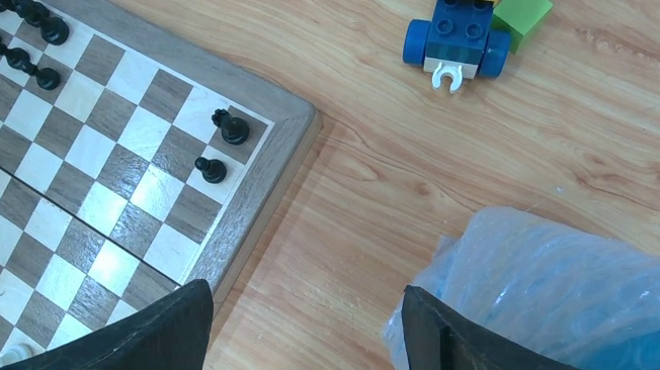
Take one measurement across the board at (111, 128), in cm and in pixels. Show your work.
True size ~ 14.3 cm
Endpoints: (65, 210), (166, 32)
Size in the image = sqrt((166 - 65)**2 + (210 - 32)**2) = 205 px
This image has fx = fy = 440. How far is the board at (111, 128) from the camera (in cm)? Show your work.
Depth = focal length * true size / size in the image = 440 * 14.3 / 205 = 30.7 cm
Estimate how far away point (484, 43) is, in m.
0.24
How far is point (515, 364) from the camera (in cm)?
7.8
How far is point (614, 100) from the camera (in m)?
0.27
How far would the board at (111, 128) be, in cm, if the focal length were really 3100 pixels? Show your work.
Depth = focal length * true size / size in the image = 3100 * 14.3 / 205 = 216.2 cm
